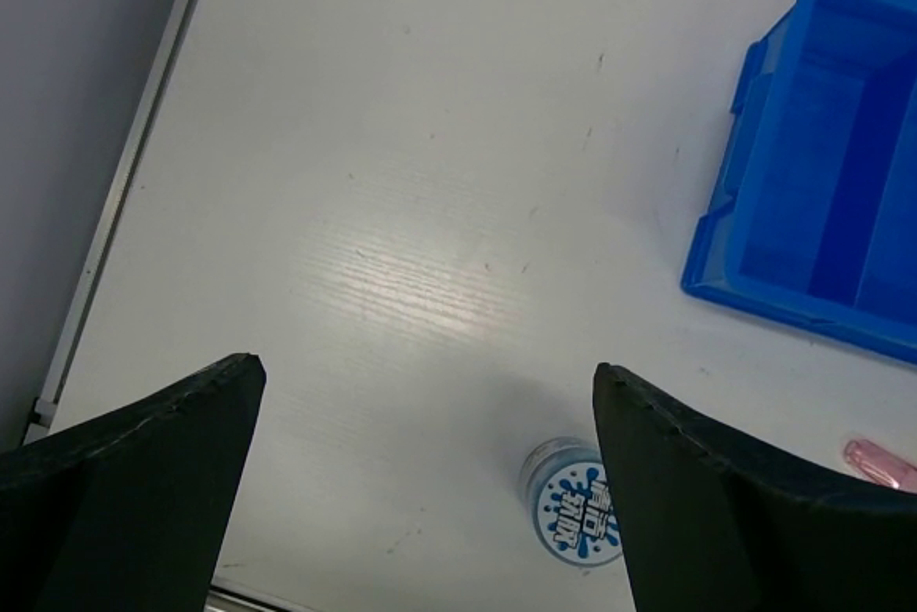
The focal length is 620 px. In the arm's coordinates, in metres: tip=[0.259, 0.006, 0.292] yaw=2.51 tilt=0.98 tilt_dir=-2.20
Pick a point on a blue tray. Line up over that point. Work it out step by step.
Blue tray: at (822, 234)
Where the gripper would land: (440, 368)
Offset right in the picture ≈ 0.267 m
Offset up in the picture ≈ 0.096 m
Picture right, in the arm's axes = (cos(yaw), sin(yaw)) = (cos(2.51), sin(2.51)) = (-0.807, 0.590)
Picture up, in the arm's axes = (-sin(yaw), cos(yaw)) = (-0.590, -0.807)
Move = offset right * picture right + offset up * picture up = 0.267 * (-0.807, 0.590) + 0.096 * (-0.590, -0.807) = (-0.272, 0.080) m
Target = tip + move = (0.259, 0.006) + (-0.272, 0.080) = (-0.013, 0.086) m
Distance to move = sqrt((-0.272)^2 + 0.080^2) = 0.284 m
Lined up before moving (within 0.02 m)? 0.284 >= 0.02, so no
